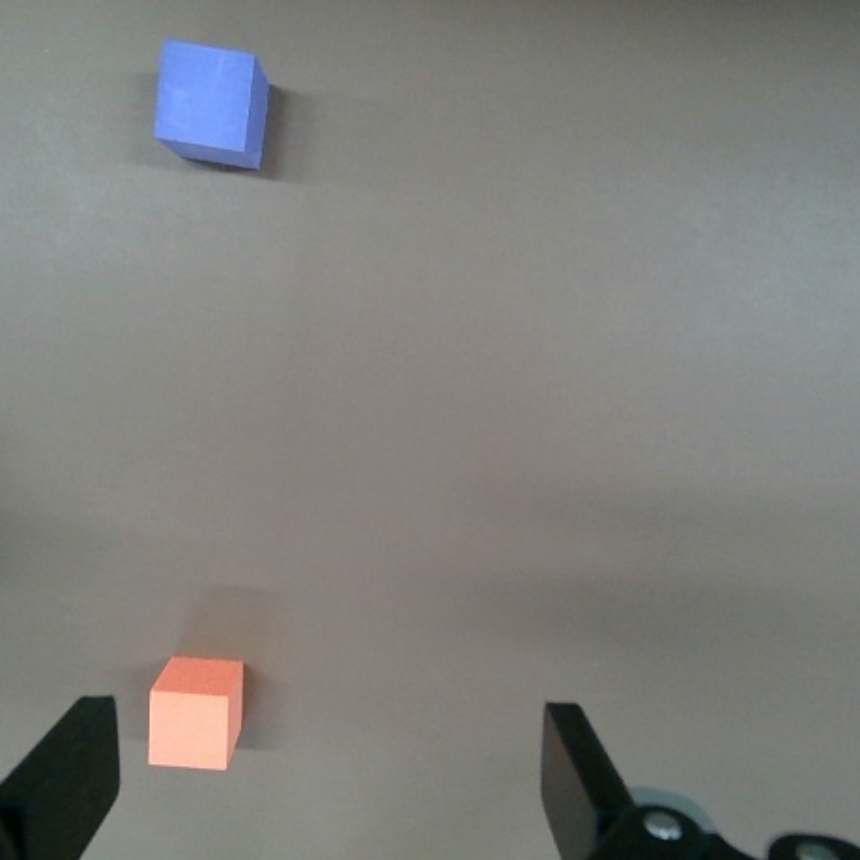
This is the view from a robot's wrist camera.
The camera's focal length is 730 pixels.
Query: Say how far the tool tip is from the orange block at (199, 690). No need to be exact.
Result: Around 430 millimetres to the orange block at (199, 690).
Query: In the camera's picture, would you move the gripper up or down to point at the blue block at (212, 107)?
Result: Should be up.
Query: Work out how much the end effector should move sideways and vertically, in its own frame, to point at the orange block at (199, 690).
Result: It's 128 millimetres left and 168 millimetres down.
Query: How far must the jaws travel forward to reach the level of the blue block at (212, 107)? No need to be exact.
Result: About 333 millimetres.
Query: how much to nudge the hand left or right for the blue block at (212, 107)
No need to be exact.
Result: About 97 millimetres left, I think.
